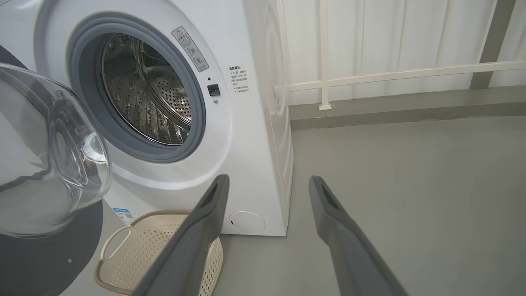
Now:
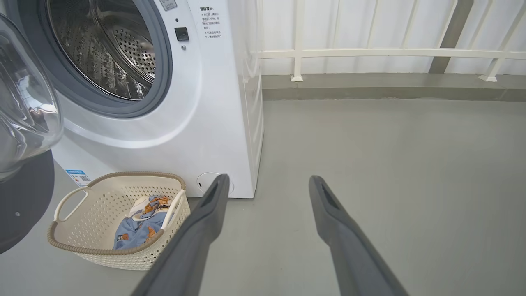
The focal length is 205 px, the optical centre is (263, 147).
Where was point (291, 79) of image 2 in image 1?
[320, 108]
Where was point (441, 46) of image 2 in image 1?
[481, 61]
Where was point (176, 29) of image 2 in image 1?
[209, 86]
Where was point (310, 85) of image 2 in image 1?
[339, 113]
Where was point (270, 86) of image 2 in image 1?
[298, 117]
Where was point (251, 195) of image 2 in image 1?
[283, 233]
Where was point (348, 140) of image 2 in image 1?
[386, 170]
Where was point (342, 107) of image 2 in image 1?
[376, 133]
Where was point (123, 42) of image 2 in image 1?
[164, 92]
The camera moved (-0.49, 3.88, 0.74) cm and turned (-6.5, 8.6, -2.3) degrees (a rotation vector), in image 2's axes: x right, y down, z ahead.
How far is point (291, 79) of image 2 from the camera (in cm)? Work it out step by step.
In image 1: (320, 108)
Lens distortion: small
Without the rotation = (320, 108) rotated by (6.5, -8.6, 2.3) degrees = (291, 87)
Disparity in y = 87 - 79 = 8 px, too small to triangulate
Depth ≈ 114.5 cm
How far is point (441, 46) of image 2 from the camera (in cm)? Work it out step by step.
In image 1: (481, 61)
Lens distortion: too large to triangulate
Depth ≈ 106.9 cm
